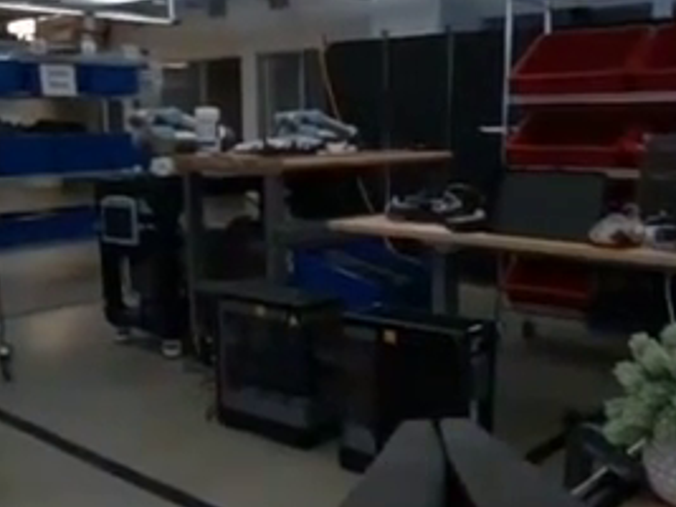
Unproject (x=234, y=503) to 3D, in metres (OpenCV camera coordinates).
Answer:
(-0.313, 0.753, 2.430)

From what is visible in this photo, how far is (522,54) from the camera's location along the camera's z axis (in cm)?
397.0

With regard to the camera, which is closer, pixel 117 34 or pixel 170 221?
pixel 170 221

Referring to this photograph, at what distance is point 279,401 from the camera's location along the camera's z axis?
2.921 metres

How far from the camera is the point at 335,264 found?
3318 millimetres

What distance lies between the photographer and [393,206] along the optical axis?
326.9cm

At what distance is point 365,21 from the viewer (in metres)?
5.269

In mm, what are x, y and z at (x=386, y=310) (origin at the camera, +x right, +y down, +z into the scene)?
(160, 192, 2719)

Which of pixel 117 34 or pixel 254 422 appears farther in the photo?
pixel 117 34

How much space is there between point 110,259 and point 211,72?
1.742m

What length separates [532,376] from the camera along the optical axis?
332.7 cm

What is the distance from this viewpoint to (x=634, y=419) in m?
0.613

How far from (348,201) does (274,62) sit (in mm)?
1701

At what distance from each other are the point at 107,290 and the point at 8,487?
1831 millimetres

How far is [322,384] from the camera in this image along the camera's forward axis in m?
2.858

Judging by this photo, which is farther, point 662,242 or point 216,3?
point 216,3

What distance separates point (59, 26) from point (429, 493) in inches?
227.06

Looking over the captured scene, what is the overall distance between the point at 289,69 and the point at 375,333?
120.18 inches

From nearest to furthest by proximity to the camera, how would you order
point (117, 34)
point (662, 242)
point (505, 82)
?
point (662, 242)
point (505, 82)
point (117, 34)

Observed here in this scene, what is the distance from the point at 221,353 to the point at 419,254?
901 millimetres

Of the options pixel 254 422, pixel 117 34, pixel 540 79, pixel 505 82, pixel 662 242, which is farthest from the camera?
pixel 117 34

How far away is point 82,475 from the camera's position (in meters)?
2.657

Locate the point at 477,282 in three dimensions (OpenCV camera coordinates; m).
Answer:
(0.656, 0.141, 3.861)
